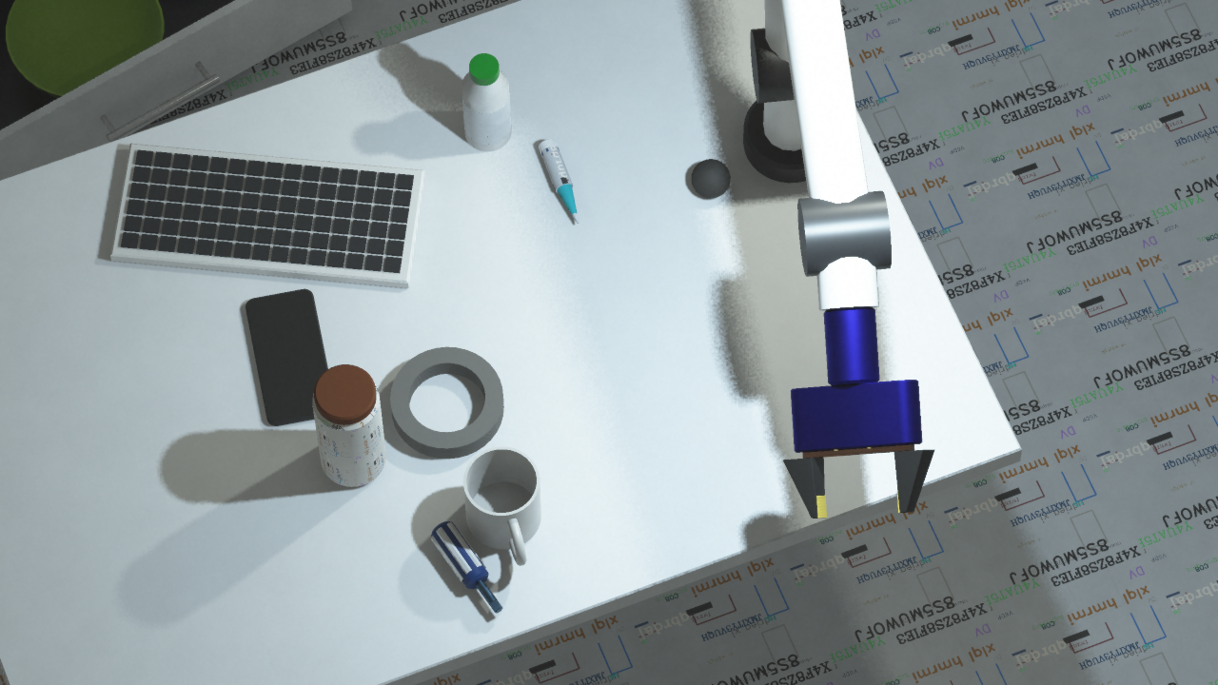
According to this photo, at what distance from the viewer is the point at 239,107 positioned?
16.265ft

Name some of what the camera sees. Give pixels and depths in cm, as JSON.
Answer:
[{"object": "marker", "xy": [559, 174], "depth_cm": 489.8}]

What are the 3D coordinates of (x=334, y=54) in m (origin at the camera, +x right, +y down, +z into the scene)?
(-0.341, -0.358, 6.033)

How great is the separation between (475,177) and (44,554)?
588 mm

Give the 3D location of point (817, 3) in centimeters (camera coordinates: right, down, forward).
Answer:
(19.6, -31.8, 455.8)

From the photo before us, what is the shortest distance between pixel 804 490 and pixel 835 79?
0.386 meters

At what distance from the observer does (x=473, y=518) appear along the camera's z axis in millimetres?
4699

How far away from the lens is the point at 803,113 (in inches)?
178.98

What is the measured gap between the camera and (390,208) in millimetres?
4887

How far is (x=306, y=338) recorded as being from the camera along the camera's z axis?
482.8 centimetres

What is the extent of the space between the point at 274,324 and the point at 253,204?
0.135 meters

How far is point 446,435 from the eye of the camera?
15.619ft

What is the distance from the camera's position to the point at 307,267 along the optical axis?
485.7 centimetres

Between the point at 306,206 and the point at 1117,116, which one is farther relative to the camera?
the point at 1117,116

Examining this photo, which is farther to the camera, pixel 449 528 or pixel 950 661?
pixel 950 661

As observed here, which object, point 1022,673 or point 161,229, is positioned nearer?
point 161,229

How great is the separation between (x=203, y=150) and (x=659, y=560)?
644mm

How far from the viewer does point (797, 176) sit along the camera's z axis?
192.76 inches
